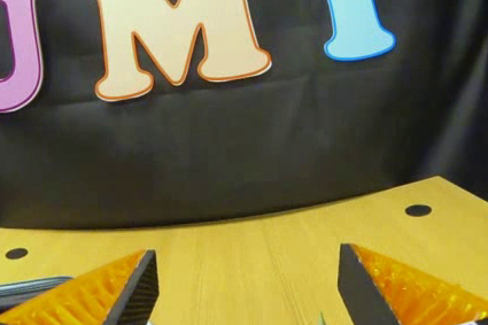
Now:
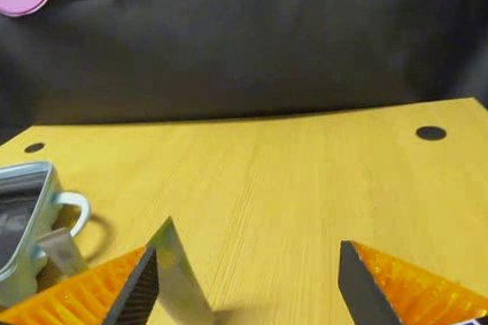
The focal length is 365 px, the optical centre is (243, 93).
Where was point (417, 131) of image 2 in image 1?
[405, 210]
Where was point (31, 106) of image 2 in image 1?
[0, 207]
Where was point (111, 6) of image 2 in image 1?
[105, 111]
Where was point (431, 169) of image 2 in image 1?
[433, 242]
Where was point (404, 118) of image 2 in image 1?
[390, 201]
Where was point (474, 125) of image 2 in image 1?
[453, 199]
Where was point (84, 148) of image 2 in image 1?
[78, 258]
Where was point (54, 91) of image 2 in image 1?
[28, 194]
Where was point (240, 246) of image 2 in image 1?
out of view
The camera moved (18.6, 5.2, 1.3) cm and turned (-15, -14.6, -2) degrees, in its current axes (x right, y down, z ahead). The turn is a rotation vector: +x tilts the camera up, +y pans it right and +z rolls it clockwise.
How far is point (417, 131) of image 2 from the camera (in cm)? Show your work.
In image 1: (405, 210)
Lens distortion: too large to triangulate
Estimated depth ≈ 61.6 cm
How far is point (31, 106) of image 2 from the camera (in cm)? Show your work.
In image 1: (0, 207)
Lens distortion: too large to triangulate
Estimated depth ≈ 87.2 cm
